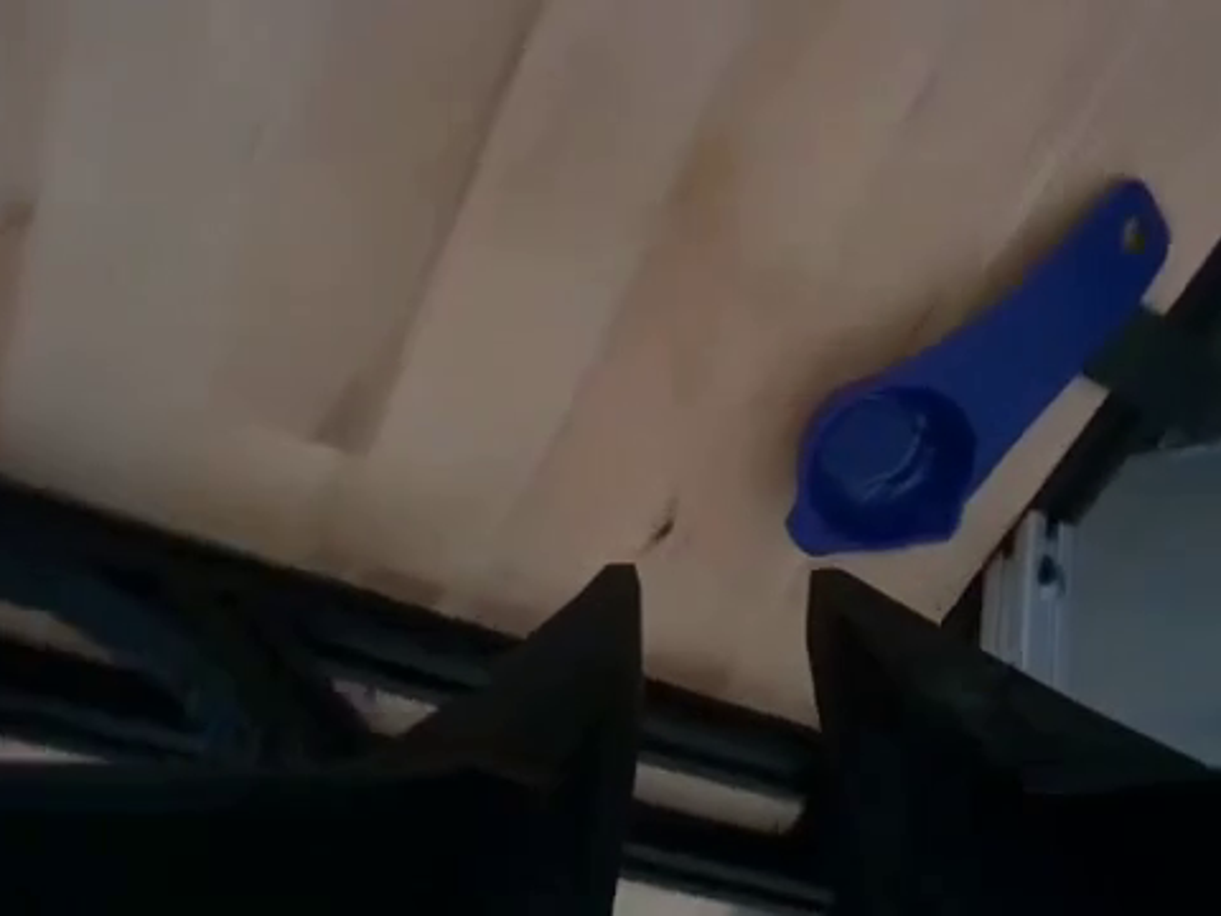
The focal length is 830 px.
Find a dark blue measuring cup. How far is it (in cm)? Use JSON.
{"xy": [914, 431], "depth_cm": 24.6}
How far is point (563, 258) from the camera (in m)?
0.221
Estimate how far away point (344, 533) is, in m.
0.250
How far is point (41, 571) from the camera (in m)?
0.224
